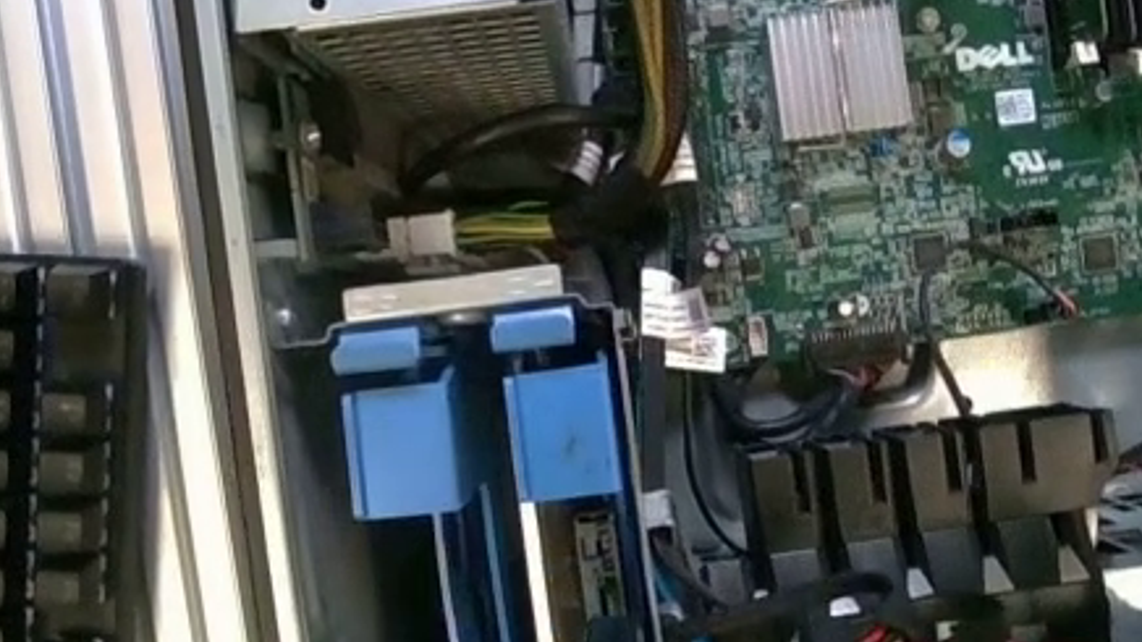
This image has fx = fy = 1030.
Prompt: Splitting the image down the middle and listing items per half, on which half's list, right or left, does the silver heatsink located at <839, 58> appear?
Response: right

Prompt: Mirror this picture across its vertical midline: is the circuit board located at <1106, 176> now left or right of centre?
Response: left

